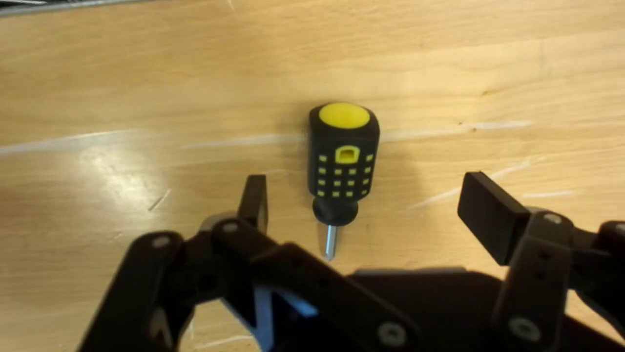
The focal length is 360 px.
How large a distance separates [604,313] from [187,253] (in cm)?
12.8

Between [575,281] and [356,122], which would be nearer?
[575,281]

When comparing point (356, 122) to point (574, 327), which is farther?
point (356, 122)

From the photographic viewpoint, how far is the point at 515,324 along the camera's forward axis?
0.07 m

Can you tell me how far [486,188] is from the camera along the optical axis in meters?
0.14

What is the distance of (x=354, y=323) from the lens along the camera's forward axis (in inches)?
2.73

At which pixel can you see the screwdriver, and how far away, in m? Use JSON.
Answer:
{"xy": [343, 161], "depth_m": 0.174}

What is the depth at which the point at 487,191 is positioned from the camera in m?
0.14

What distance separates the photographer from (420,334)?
0.07 m

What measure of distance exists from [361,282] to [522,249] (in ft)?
0.14

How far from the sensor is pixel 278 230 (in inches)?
8.91

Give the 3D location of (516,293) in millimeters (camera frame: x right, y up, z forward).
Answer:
(43, -24, 76)

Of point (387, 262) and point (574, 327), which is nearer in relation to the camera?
point (574, 327)

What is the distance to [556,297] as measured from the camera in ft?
0.25

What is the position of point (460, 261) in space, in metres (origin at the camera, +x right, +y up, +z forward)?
(0.100, -0.057, 0.243)

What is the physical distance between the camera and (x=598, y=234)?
11.2 centimetres

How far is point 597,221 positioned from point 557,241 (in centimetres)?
16.8
